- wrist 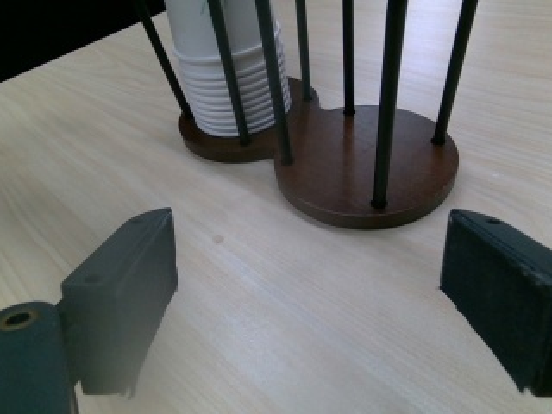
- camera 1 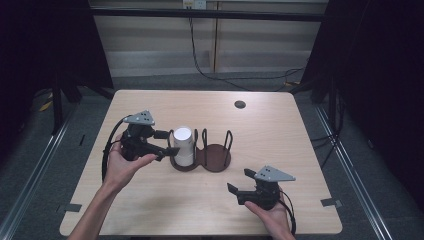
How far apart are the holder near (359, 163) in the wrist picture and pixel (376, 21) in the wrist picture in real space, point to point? 257 millimeters.
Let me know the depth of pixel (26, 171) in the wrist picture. 286 millimeters.
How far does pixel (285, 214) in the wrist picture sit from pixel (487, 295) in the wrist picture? 139 millimeters.
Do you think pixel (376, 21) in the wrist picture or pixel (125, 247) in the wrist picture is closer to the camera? Pixel (125, 247) in the wrist picture.
